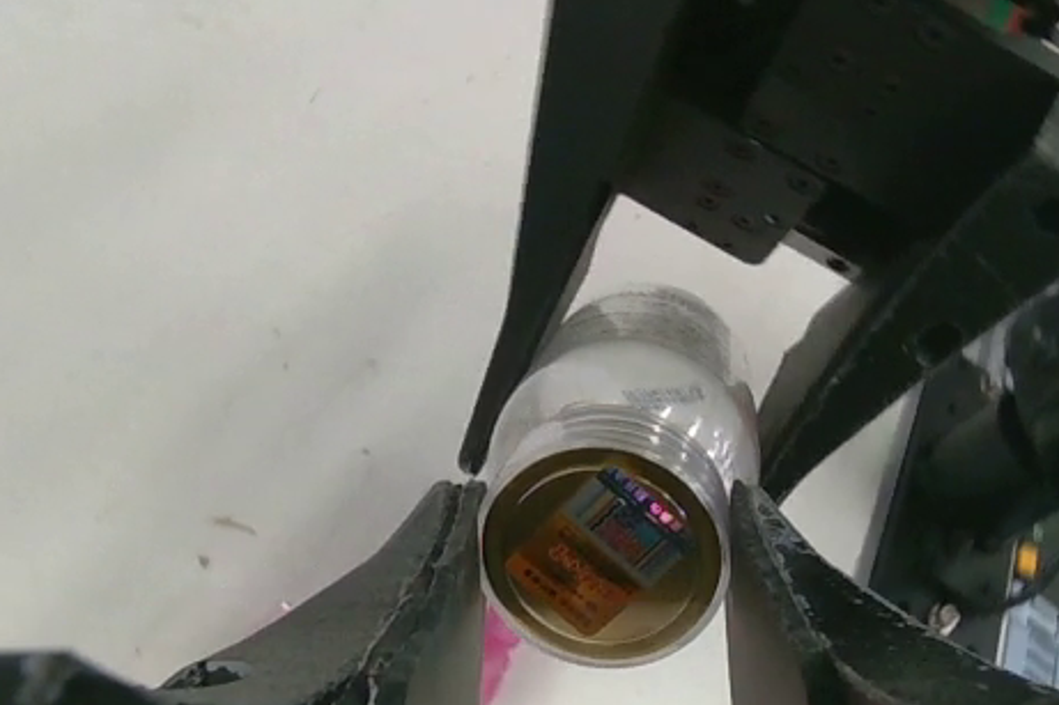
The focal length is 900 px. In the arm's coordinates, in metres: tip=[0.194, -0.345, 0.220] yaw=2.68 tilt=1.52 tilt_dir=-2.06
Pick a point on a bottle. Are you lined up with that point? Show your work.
Bottle: pixel (625, 437)
Spot straight below the gripper: (614, 503)
Error right in the picture ~ -0.007 m
Error up in the picture ~ 0.000 m
Picture right, in the arm's axes = (cos(yaw), sin(yaw)) = (cos(2.68), sin(2.68)) = (-0.895, 0.445)
Picture up, in the arm's axes = (-sin(yaw), cos(yaw)) = (-0.445, -0.895)
Move = error right * picture right + error up * picture up = -0.007 * (-0.895, 0.445) + 0.000 * (-0.445, -0.895) = (0.006, -0.003) m
Target = tip + move = (0.194, -0.345) + (0.006, -0.003) = (0.200, -0.348) m
Length of the move = sqrt(0.006**2 + (-0.003)**2) = 0.007 m
Lined up (within 0.02 m)? 0.007 < 0.02, so yes
